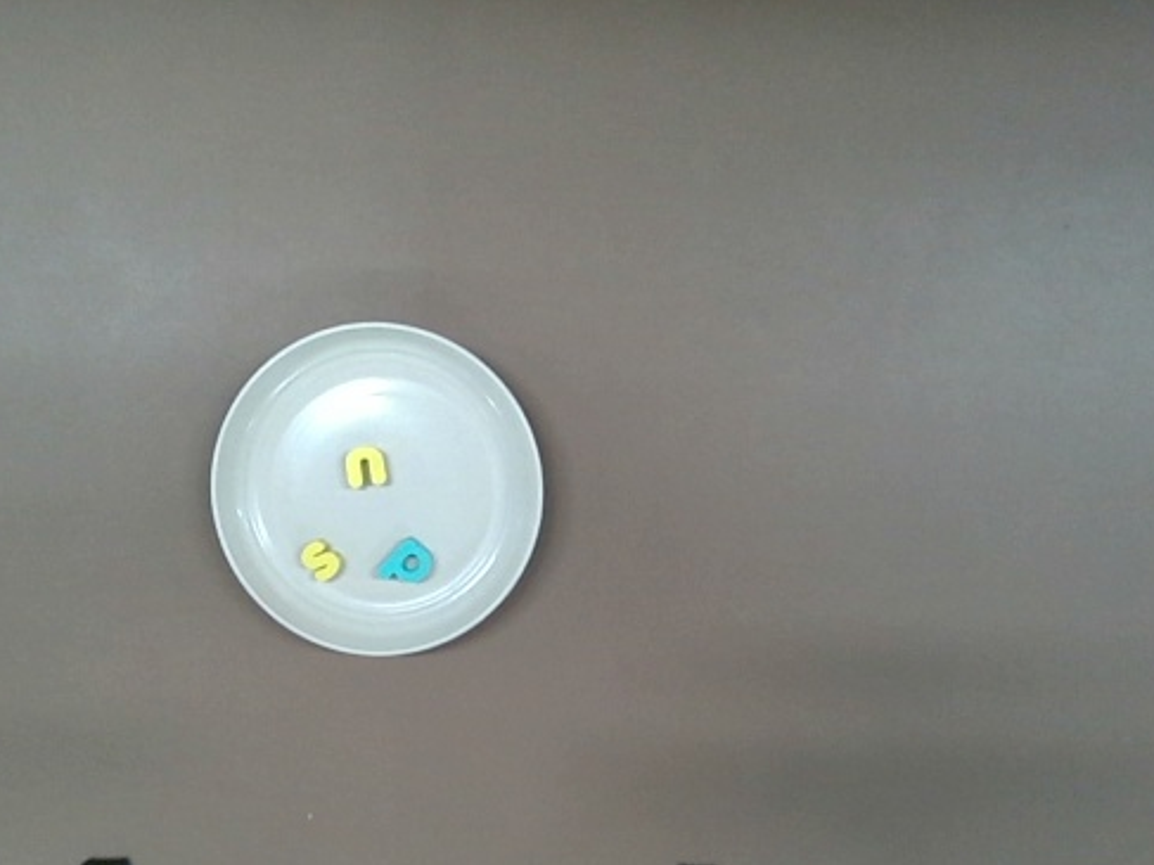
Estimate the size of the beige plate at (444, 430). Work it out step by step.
Physical size ~ 20.0 cm
Edges: (209, 489), (543, 489)
Size in pixels = 543 - 209 = 334 px
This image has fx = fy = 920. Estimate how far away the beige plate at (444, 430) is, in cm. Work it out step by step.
Distance = focal length * physical size / size in pixels = 920 * 20.0 / 334 = 55.1 cm
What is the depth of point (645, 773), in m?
0.586
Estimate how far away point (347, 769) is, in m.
0.597
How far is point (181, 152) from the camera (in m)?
0.547
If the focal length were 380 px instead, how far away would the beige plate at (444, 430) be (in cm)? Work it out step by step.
Distance = focal length * physical size / size in pixels = 380 * 20.0 / 334 = 22.8 cm
